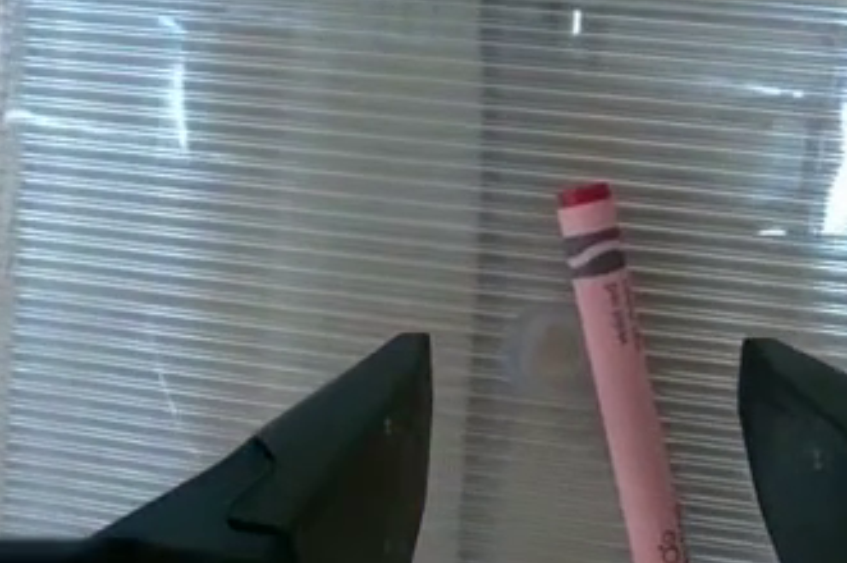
viewer distance to the red crayon seen at (589, 221) = 127 millimetres
